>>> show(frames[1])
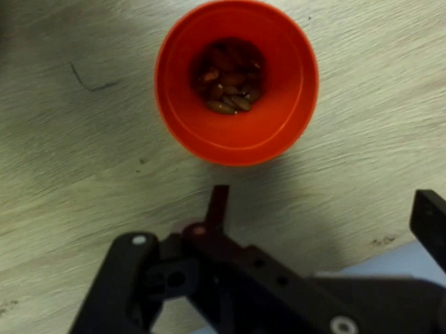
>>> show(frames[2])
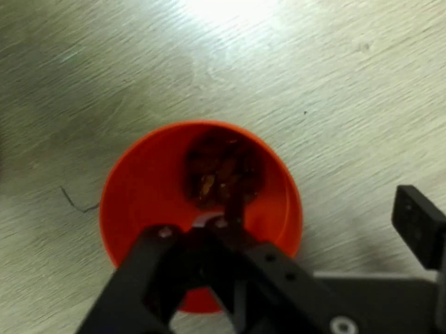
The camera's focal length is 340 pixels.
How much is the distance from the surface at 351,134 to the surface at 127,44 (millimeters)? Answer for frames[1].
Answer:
213mm
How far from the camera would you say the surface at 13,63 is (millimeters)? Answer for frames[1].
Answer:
289mm
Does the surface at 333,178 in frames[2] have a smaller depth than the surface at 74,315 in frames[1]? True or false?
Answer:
True
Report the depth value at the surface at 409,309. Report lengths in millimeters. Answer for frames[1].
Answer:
81mm
